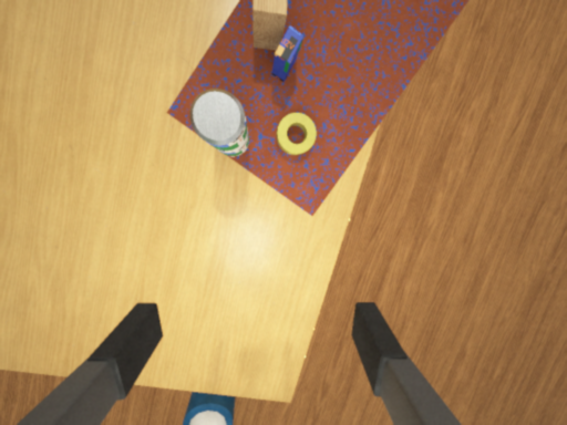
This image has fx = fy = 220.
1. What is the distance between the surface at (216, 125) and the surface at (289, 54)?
15.2 centimeters.
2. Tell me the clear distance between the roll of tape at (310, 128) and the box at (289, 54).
5.0 centimeters.
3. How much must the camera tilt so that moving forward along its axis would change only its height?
12°.
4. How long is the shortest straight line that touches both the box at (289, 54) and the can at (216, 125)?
8.9 centimeters.
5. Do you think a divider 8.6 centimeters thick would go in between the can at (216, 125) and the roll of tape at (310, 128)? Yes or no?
No.
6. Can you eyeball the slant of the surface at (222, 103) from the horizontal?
0°.
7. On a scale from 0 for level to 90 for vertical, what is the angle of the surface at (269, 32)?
90°.
